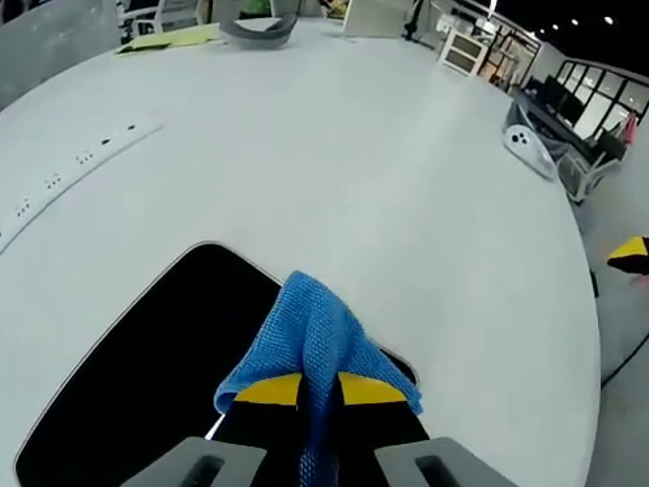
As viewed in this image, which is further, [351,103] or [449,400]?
[351,103]

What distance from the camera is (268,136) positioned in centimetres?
25.8

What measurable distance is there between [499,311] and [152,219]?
0.280 m

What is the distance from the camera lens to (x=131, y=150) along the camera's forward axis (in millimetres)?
209

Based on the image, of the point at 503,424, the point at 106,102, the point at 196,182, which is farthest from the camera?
the point at 106,102

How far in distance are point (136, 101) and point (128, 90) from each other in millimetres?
59

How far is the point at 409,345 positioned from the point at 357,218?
10.3 centimetres

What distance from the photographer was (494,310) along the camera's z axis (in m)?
0.192

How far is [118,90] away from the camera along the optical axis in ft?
0.945

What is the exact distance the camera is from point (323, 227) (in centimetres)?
20.0

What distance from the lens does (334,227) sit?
20.3cm

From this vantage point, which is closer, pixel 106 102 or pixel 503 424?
pixel 503 424

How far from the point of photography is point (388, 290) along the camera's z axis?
0.593 feet

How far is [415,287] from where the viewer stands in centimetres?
18.7

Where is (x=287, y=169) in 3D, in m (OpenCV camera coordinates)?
(-0.031, -0.065, 0.232)

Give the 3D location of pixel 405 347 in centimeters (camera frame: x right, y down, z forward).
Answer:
(5.1, 6.4, 15.8)

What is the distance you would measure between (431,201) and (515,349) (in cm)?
15.6

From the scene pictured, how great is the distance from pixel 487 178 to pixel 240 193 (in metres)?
0.315

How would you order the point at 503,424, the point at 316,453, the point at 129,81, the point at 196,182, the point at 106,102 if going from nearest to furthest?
the point at 316,453
the point at 503,424
the point at 196,182
the point at 106,102
the point at 129,81

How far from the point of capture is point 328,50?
0.560m

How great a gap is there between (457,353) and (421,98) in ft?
1.552

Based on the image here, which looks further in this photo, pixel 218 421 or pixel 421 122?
pixel 421 122

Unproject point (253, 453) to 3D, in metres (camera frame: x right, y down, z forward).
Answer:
(-0.018, 0.057, 0.057)
